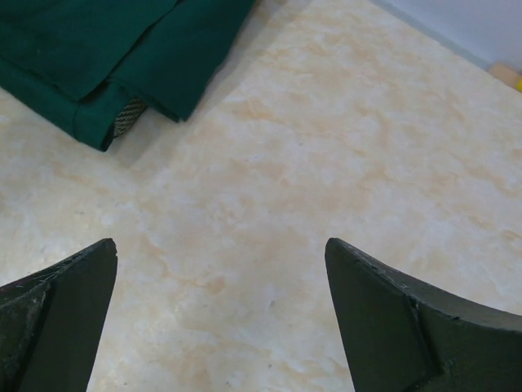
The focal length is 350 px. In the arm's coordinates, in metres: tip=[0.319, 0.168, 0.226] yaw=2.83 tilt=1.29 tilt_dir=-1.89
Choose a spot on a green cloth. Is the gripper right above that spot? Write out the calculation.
Green cloth: at (79, 55)
Spot straight below the gripper: (221, 308)
Gap right in the image ≈ -0.152 m
Gap up in the image ≈ 0.245 m
Image right, in the arm's axes = (cos(yaw), sin(yaw)) = (cos(2.83), sin(2.83)) = (-0.952, 0.307)
Image up, in the arm's axes = (-sin(yaw), cos(yaw)) = (-0.307, -0.952)
Move = gap right × image right + gap up × image up = -0.152 × (-0.952, 0.307) + 0.245 × (-0.307, -0.952) = (0.069, -0.280) m
Target = tip + move = (0.319, 0.168) + (0.069, -0.280) = (0.388, -0.112) m
Distance to move = √(0.069² + (-0.280)²) = 0.288 m
Lined up (within 0.02 m)? 0.288 ≥ 0.02, so no
